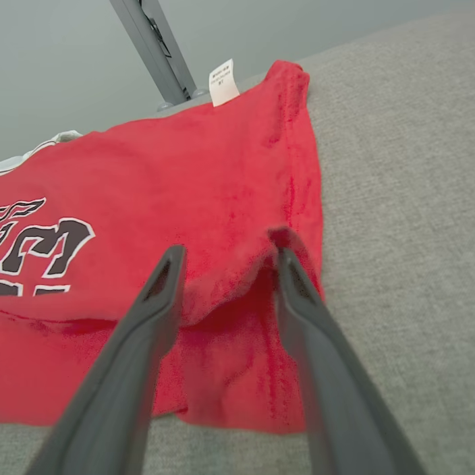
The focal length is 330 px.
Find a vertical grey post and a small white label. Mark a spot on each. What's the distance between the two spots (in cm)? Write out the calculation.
Vertical grey post: at (154, 51), depth ≈ 53.1 cm
Small white label: at (223, 88), depth ≈ 25.9 cm
Difference across the image ≈ 22.0 cm
Depth difference = 53.1 - 25.9 = 27.2 cm
Straight-line distance = √(difference across the image² + depth difference²) = √(22.0² + 27.2²) = 35.0 cm
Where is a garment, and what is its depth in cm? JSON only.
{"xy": [19, 260], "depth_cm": 21.1}
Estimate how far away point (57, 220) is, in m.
0.229
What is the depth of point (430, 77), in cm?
20.1
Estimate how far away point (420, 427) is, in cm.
10.0
